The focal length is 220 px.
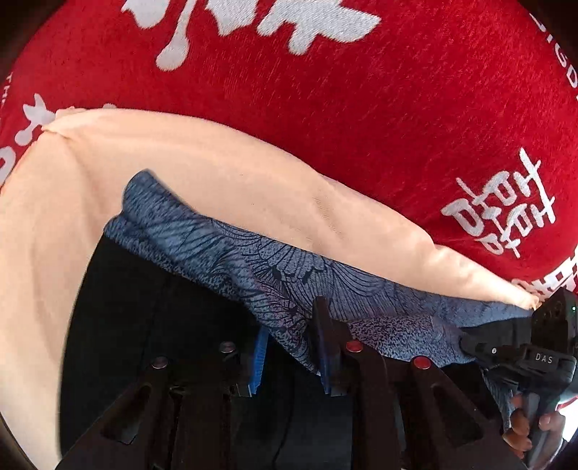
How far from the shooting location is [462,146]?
5.29 inches

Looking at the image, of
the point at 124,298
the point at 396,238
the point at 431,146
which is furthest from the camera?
the point at 396,238

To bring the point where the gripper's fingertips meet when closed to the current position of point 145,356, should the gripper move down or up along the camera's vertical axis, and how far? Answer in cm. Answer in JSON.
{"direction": "down", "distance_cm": 2.6}

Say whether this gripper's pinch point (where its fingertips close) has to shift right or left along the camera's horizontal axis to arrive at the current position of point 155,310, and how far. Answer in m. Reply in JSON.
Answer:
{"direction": "left", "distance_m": 0.079}

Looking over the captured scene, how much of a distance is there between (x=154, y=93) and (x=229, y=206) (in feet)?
0.437

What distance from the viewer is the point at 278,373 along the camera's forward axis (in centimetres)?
11.5

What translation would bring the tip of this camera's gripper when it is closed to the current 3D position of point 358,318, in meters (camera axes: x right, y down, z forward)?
(0.046, 0.015, 0.015)

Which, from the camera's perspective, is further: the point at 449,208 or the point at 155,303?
the point at 449,208

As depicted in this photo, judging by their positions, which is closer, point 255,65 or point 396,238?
point 255,65

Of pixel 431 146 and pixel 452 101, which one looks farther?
pixel 431 146

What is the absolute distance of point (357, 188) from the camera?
21.4 centimetres

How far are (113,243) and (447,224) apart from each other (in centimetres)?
33.0

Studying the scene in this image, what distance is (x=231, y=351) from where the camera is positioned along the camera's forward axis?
0.270ft

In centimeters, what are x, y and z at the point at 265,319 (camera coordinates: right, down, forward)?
(-1.4, 3.8, 11.1)

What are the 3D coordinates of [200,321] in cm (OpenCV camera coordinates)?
(-5.2, 4.2, 11.4)

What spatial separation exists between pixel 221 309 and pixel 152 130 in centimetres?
16.0

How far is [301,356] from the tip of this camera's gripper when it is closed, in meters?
0.033

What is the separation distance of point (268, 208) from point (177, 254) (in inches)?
3.10

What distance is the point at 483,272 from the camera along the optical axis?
9.36 inches

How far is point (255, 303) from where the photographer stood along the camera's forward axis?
0.114 meters

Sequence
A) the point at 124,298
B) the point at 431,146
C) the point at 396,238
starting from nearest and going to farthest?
the point at 124,298 → the point at 431,146 → the point at 396,238

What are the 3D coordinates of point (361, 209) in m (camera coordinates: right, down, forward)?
(0.064, -0.034, 0.199)

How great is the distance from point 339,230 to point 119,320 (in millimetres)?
176

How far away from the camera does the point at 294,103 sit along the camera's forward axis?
0.143 meters

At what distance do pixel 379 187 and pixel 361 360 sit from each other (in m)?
0.178

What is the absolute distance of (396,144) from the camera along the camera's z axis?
158mm

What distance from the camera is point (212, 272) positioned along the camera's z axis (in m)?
0.121
